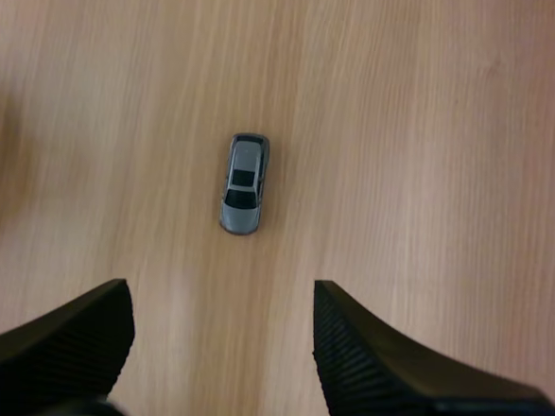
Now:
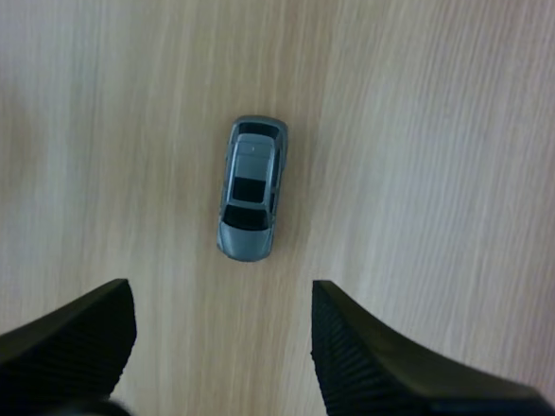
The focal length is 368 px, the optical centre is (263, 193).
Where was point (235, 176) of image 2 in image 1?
[234, 169]
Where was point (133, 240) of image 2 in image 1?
[156, 223]
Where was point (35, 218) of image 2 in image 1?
[83, 207]
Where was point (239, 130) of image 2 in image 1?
[237, 140]
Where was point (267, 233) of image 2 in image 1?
[255, 210]
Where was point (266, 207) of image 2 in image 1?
[255, 190]
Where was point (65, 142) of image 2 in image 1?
[113, 151]
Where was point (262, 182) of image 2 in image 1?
[252, 173]
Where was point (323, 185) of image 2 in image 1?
[295, 182]
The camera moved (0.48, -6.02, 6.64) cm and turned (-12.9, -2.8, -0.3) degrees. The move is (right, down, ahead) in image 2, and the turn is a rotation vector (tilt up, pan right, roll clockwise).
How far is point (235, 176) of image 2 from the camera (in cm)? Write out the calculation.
In image 1: (234, 169)
Lens distortion: small
Corrected for the turn = (234, 169) rotated by (12.9, 2.8, 0.3) degrees = (252, 83)
Parallax in y = 83 - 176 = -93 px
Pixels from centre = 83 - 193 = -110 px
Depth = (focal length · move down - pixels from centre · move ahead) / parallax = (368 · (-6.02) - (-110) · 6.64) / (-93) = (-2215.36 - (-730.4)) / (-93) = -1484.96 / (-93) = 16.0 cm
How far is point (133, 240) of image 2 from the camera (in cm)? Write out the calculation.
In image 1: (156, 223)
Lens distortion: small
Corrected for the turn = (156, 223) rotated by (12.9, 2.8, 0.3) degrees = (175, 139)
Parallax in y = 139 - 240 = -101 px
Pixels from centre = 139 - 193 = -54 px
Depth = (focal length · move down - pixels from centre · move ahead) / parallax = (368 · (-6.02) - (-54) · 6.64) / (-101) = (-2215.36 - (-358.56)) / (-101) = -1856.8 / (-101) = 18.4 cm
